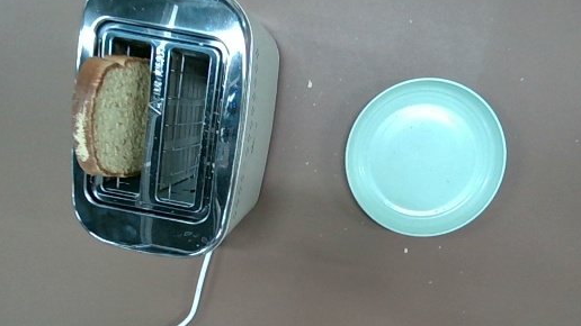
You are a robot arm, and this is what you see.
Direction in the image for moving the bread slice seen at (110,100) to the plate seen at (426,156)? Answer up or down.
Down.
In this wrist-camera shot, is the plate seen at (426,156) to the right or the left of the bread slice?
Right.
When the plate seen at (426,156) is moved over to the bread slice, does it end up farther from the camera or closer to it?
Closer.
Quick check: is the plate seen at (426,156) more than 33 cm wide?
No.
